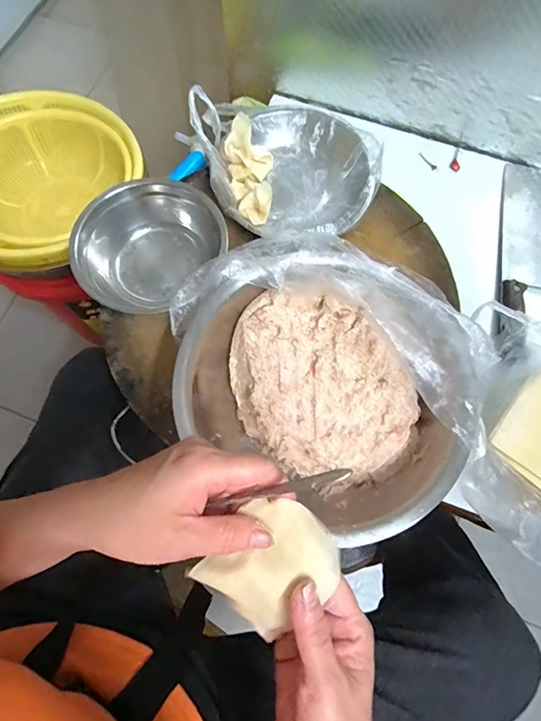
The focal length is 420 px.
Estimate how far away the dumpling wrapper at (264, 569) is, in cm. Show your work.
Edge pixels: (314, 515), (235, 610)
True span: about 8.0 cm
Span in pixels = sqrt((314 - 235)^2 + (610 - 515)^2) = 124 px
Depth = focal length * true span / span in pixels = 420 * 8.0 / 124 = 27.1 cm
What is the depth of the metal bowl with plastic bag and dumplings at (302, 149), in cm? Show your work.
Edge pixels: (193, 144), (380, 144)
True span: about 22.7 cm
Span in pixels = 380 - 193 = 187 px
Depth = focal length * true span / span in pixels = 420 * 22.7 / 187 = 51.0 cm
